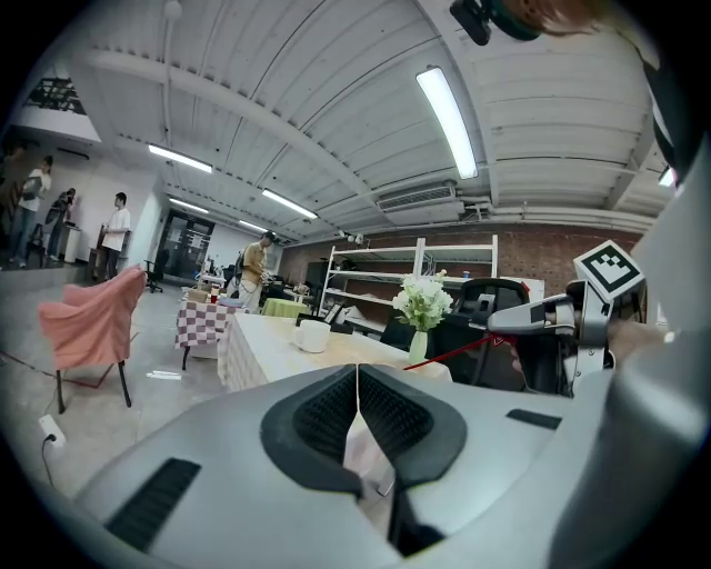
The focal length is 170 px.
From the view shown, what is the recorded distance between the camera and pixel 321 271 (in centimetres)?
414.8

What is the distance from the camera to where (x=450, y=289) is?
2.437 m

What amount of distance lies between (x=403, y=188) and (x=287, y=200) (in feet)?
6.912

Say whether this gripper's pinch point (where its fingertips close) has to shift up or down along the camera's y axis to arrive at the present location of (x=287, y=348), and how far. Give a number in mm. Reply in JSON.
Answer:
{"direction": "down", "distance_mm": 147}

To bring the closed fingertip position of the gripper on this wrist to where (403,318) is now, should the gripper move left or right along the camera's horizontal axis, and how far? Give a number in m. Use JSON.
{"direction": "right", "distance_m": 0.161}

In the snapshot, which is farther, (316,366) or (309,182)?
(309,182)

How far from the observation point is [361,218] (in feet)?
12.629

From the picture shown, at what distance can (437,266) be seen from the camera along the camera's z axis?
264.8 centimetres

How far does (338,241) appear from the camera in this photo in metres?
4.486

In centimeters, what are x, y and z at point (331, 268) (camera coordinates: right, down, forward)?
(-53.8, -35.2, 376.4)

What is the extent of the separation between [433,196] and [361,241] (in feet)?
5.066

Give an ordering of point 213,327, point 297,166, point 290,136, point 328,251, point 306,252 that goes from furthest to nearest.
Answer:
point 306,252 → point 328,251 → point 297,166 → point 290,136 → point 213,327

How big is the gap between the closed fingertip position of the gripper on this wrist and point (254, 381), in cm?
39.4

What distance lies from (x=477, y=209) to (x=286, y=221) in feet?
15.638

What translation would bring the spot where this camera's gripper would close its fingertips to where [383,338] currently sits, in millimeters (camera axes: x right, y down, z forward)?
(339, 612, 1859)

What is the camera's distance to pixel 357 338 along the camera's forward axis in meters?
0.819

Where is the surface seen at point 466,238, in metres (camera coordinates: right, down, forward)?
(1.815, -0.747, 2.411)

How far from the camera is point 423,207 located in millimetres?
2407

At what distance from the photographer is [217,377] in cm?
116.3

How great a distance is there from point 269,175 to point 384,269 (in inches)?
115.45

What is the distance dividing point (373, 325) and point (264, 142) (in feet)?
11.437

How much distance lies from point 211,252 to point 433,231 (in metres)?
6.162

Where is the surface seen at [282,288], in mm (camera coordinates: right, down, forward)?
(-2032, 128, 4476)

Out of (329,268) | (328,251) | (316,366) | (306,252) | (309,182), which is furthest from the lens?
(306,252)

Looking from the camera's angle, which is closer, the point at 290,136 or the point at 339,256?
the point at 290,136

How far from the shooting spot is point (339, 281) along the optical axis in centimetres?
407.0

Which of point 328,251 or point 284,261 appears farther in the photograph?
point 284,261
